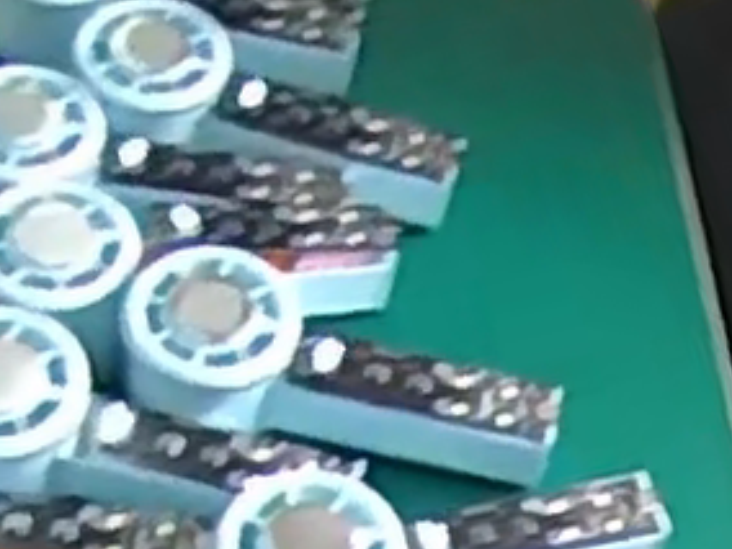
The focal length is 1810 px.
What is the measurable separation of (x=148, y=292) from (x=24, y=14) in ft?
0.506

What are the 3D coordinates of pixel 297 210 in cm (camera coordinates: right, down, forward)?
(-2.4, -2.3, 65.3)

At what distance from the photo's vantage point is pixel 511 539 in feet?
1.878

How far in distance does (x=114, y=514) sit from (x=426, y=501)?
0.383 ft

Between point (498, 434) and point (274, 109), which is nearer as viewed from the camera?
point (498, 434)

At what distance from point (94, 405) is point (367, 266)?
4.47 inches

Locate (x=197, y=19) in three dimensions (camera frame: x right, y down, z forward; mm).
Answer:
(-63, -96, 686)

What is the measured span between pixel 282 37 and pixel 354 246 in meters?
0.110

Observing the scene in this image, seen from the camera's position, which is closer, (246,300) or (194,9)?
(246,300)

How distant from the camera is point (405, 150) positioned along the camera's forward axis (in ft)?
2.216

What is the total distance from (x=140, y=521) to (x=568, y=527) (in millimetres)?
136

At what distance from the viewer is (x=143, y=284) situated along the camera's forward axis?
0.602m

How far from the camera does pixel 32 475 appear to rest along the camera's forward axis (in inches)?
22.62

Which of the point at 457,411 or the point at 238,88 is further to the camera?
the point at 238,88

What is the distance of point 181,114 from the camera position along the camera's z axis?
2.177 feet

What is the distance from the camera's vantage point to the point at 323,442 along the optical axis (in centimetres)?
60.8

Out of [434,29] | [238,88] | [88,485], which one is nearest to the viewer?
[88,485]

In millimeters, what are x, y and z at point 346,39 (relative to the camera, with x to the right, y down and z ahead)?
(-8, -93, 718)

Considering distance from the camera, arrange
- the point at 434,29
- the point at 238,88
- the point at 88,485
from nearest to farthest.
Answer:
the point at 88,485
the point at 238,88
the point at 434,29

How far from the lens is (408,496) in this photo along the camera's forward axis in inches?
24.60

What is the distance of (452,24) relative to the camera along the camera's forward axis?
2.571 feet

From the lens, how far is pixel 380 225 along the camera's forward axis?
0.664 metres

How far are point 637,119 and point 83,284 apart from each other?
0.343 m
